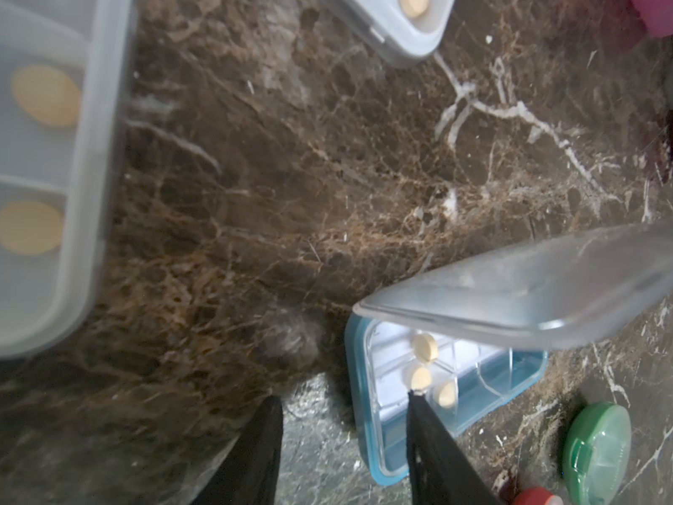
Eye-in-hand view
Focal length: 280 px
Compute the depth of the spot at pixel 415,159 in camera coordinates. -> The scene depth at the spot at pixel 415,159 is 120 mm.
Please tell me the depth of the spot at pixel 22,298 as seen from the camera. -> The distance between the lens and the spot at pixel 22,298 is 62 mm.
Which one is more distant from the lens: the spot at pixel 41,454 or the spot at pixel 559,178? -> In this photo, of the spot at pixel 41,454 and the spot at pixel 559,178, the more distant one is the spot at pixel 559,178.
